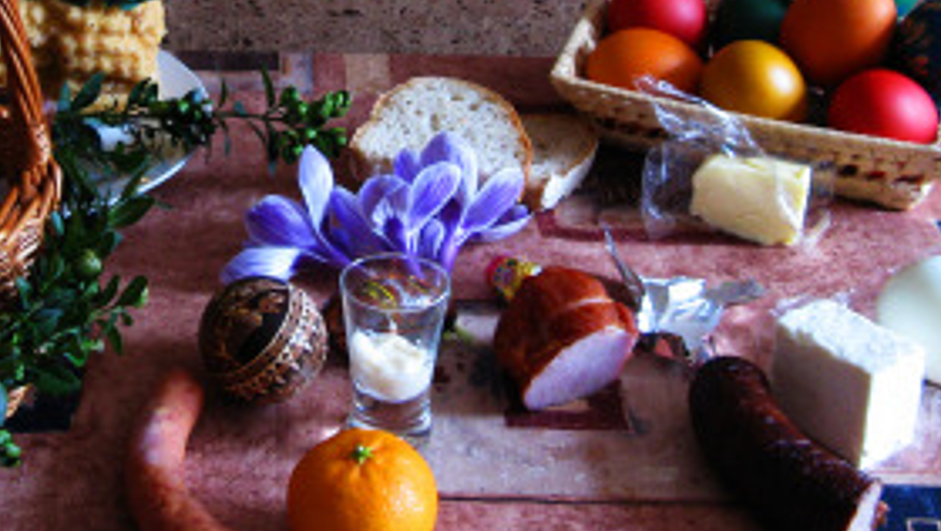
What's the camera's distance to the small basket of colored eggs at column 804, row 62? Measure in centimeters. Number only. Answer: 93.5
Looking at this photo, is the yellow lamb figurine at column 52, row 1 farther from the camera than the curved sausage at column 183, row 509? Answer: Yes
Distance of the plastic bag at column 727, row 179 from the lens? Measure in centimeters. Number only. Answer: 88.4
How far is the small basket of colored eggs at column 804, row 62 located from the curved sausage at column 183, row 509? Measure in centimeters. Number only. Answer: 43.9
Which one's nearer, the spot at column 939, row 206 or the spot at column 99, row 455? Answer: spot at column 99, row 455
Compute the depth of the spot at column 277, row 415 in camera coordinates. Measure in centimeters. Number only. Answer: 77.7
